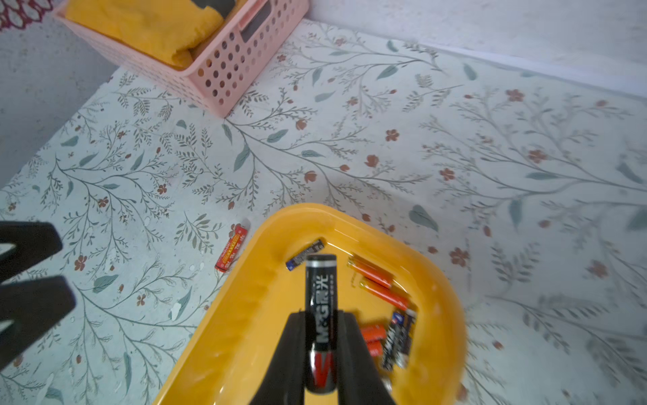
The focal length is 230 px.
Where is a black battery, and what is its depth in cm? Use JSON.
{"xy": [320, 263], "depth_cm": 9.0}
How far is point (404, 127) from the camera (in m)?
0.28
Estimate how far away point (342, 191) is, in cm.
26.3
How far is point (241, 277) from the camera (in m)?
0.19
